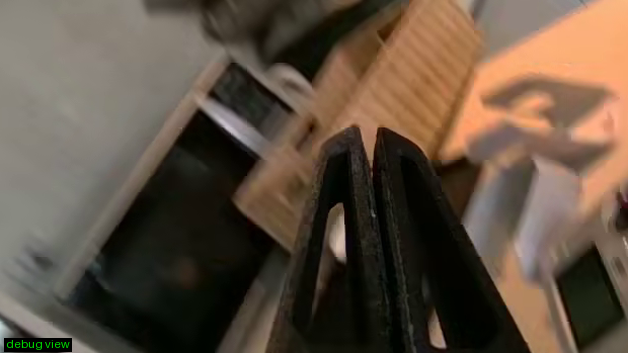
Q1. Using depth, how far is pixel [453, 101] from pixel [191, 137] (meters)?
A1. about 0.421 meters

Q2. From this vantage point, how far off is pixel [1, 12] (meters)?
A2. about 1.390 meters

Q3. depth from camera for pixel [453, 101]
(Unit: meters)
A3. about 0.970 meters

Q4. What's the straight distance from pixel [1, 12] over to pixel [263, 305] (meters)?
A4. about 0.876 meters

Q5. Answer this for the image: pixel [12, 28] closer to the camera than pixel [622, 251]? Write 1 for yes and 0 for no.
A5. 0

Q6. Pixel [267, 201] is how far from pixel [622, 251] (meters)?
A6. about 0.591 meters

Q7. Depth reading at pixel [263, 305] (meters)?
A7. about 1.045 meters

